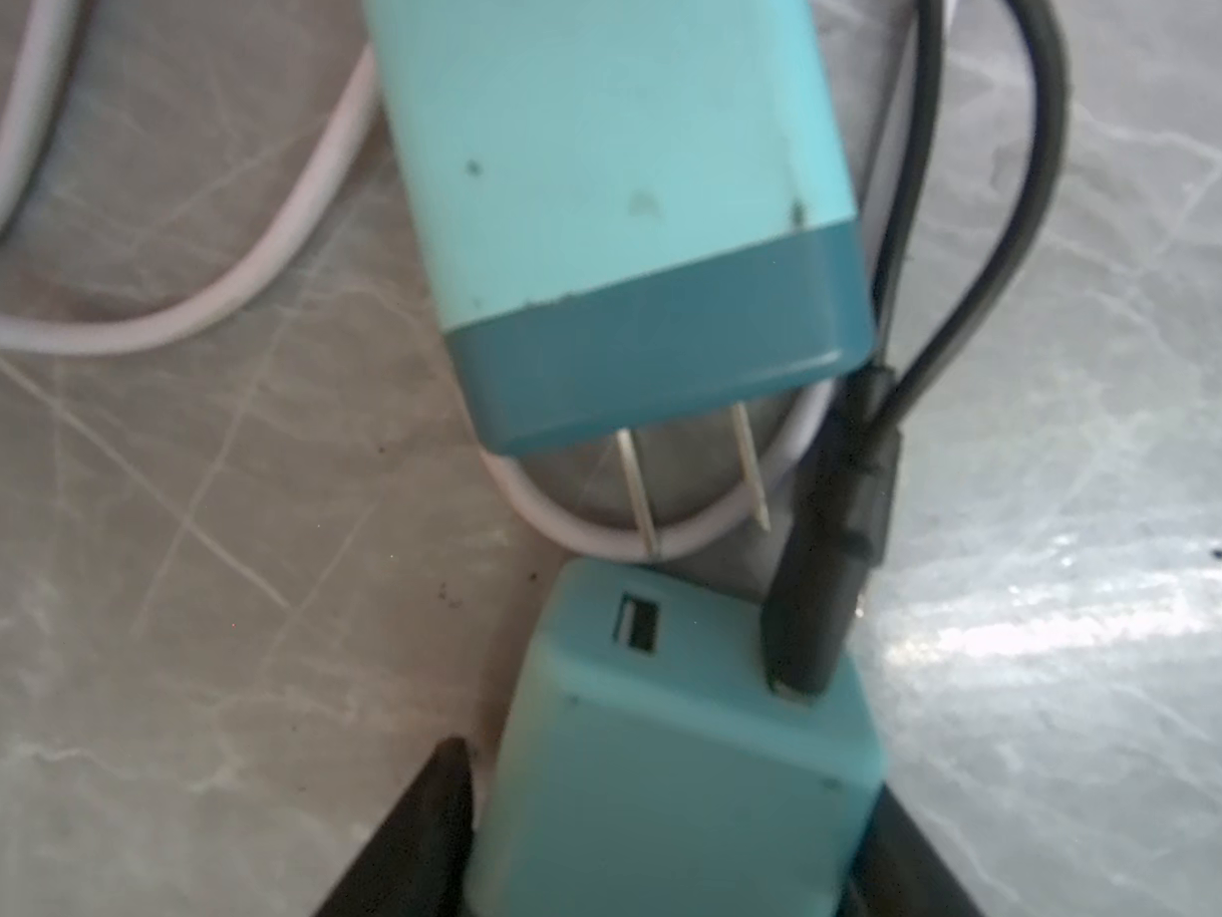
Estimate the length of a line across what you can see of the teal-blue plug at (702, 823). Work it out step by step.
Actual size ≈ 3.9 cm
Edge pixels: (497, 764), (849, 866)
Apparent size = √((849 - 497)² + (866 - 764)²) = 366 px
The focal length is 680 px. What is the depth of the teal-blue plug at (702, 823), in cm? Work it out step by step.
Distance from the camera = focal length × actual size / apparent size = 680 × 3.9 / 366 = 7.2 cm
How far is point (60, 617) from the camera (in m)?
0.10
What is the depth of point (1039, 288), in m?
0.08
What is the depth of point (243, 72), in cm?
8.6
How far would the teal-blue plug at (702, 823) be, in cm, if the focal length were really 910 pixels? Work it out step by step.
Distance from the camera = focal length × actual size / apparent size = 910 × 3.9 / 366 = 9.7 cm
